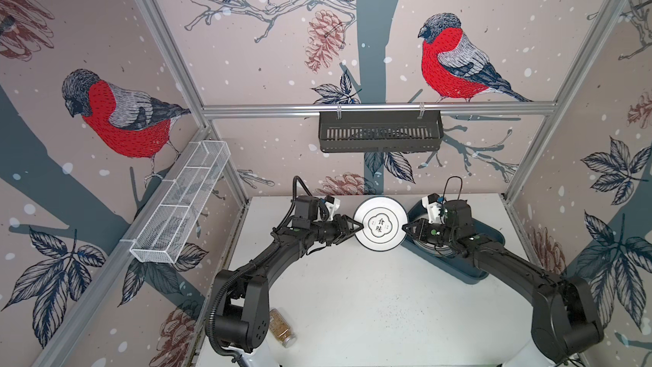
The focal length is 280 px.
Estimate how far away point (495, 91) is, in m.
0.928
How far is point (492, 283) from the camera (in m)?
0.965
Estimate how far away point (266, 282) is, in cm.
49.0
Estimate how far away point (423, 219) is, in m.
0.777
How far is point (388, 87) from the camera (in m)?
0.921
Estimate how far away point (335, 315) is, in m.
0.896
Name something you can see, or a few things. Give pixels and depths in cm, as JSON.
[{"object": "spice jar with granules", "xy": [280, 328], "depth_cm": 82.3}, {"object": "aluminium horizontal frame bar", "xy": [335, 111], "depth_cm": 91.4}, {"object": "black hanging wire basket", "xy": [340, 131], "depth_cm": 95.4}]
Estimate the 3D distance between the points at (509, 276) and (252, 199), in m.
1.057
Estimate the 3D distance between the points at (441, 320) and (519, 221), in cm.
61.2
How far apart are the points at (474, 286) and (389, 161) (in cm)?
57.6
